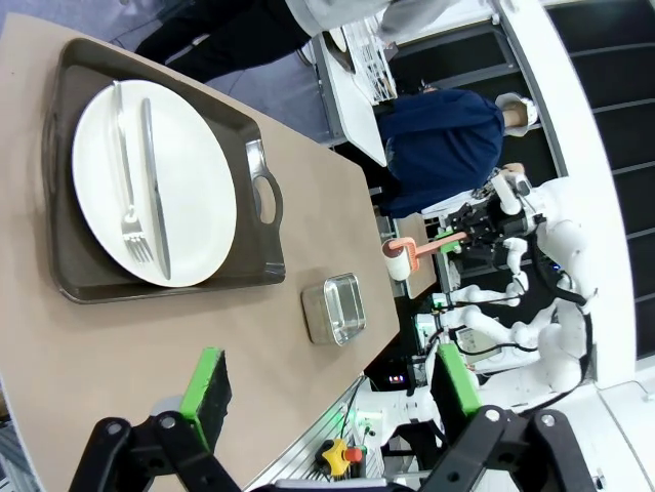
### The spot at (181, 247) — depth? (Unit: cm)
41.8 centimeters.

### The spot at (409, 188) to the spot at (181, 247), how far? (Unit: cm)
173.5 centimeters.

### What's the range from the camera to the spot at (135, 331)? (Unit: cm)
34.6 centimeters.

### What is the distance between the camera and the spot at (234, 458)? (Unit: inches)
16.5 inches.

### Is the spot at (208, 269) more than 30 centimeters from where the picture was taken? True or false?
True.

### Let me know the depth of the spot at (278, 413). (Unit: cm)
53.0 centimeters.

